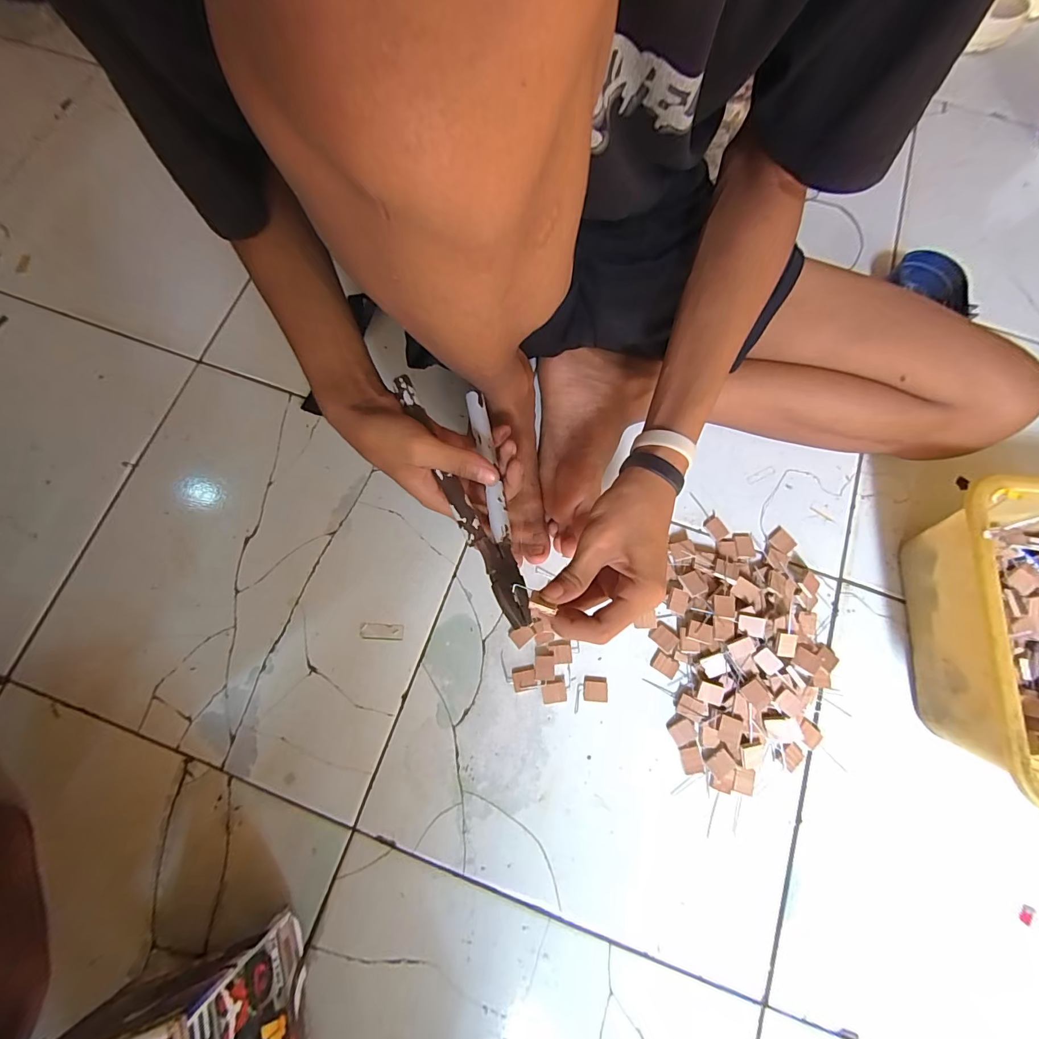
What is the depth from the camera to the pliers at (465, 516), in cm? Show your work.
Edges: (403, 375), (529, 626)
Actual size parallel to the image plane ~ 23.0 cm
Apparent size = sqrt((529 - 403)**2 + (626 - 375)**2) = 281 px
Focal length ~ 440 px
Distance = focal length * actual size / apparent size = 440 * 23.0 / 281 = 36.0 cm
